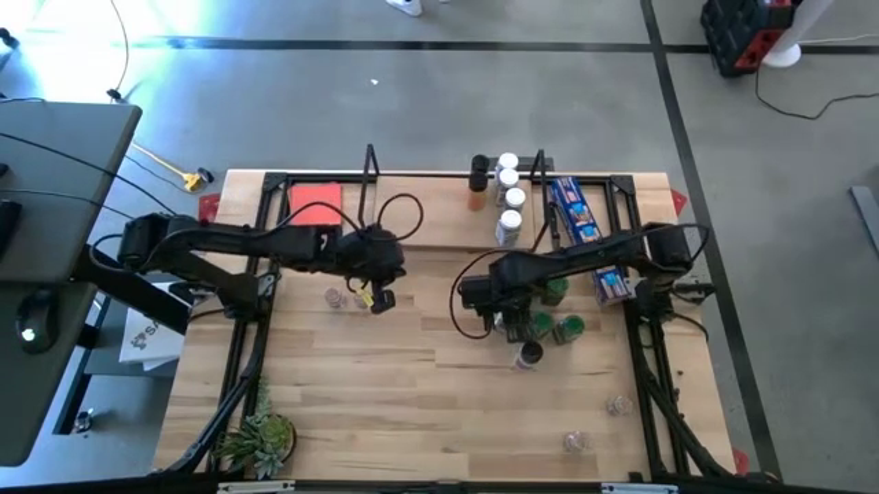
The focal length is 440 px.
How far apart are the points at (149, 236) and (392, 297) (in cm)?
41.2
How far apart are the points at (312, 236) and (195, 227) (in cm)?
17.5
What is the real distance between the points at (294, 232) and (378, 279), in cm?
19.9
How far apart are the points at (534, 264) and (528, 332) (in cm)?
20.8
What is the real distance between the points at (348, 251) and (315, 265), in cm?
5.8
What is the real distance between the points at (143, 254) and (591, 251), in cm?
70.1
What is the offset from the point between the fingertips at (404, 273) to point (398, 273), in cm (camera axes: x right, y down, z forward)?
-0.9, -0.2, -3.1
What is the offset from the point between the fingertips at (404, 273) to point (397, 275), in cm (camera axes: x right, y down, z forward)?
-1.1, 0.0, -3.9
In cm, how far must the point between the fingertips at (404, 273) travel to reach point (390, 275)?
7.5
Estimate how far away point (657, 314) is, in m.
0.905
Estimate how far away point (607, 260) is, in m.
0.680
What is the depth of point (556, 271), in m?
0.720
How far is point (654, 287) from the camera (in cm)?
81.0
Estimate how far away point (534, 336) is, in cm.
89.1
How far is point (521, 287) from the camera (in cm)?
74.5
